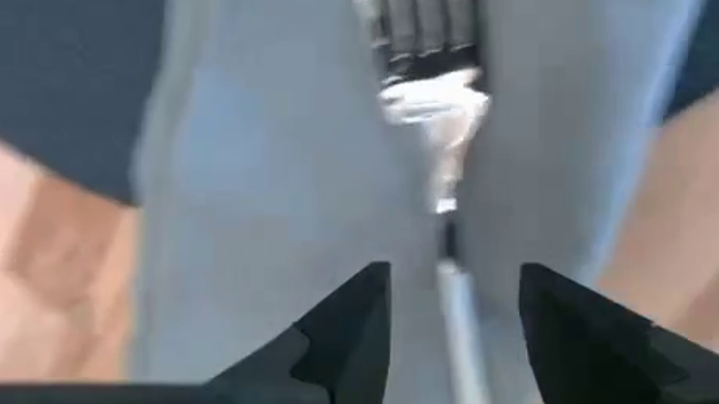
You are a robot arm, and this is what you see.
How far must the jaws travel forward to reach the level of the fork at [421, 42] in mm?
About 38 millimeters, forward only.
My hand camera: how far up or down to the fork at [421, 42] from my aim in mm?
Moving 49 millimeters up aligns it.
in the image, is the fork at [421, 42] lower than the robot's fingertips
No.
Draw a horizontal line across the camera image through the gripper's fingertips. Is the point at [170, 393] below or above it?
In the camera image, the point at [170, 393] is below the gripper's fingertips.
